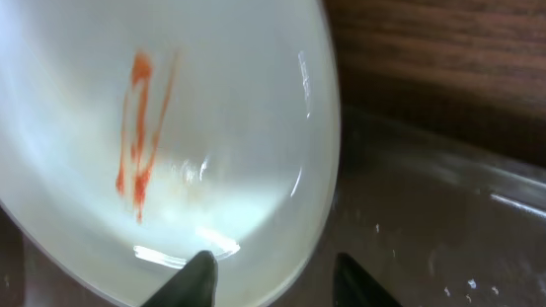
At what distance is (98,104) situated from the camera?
0.156 m

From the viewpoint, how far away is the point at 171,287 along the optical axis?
0.070 meters

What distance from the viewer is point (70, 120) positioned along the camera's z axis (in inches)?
6.51

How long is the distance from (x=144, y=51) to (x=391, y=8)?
0.324 ft

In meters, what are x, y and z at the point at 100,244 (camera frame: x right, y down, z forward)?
(-0.094, 0.049, 0.173)

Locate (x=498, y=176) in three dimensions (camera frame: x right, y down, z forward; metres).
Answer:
(0.072, 0.007, 0.102)

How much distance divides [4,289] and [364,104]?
281 millimetres

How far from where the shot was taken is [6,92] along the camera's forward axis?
0.172 metres

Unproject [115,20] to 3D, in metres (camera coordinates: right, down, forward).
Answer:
(-0.068, -0.057, 0.136)

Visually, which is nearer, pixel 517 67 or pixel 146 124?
pixel 517 67

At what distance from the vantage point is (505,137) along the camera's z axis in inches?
3.89

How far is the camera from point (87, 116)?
0.527 ft

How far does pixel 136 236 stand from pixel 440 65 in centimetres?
15.7

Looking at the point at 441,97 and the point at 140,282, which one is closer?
the point at 441,97

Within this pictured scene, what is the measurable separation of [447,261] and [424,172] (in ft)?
0.111

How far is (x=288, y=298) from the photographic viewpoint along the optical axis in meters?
0.142

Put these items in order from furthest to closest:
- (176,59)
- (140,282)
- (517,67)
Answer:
(140,282)
(176,59)
(517,67)

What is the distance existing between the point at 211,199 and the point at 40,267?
0.493 ft

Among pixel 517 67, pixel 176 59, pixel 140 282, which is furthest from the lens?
pixel 140 282

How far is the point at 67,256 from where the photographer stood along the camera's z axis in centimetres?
17.9

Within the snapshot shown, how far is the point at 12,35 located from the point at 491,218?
226 millimetres

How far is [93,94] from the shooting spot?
155mm

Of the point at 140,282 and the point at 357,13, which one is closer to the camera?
the point at 357,13
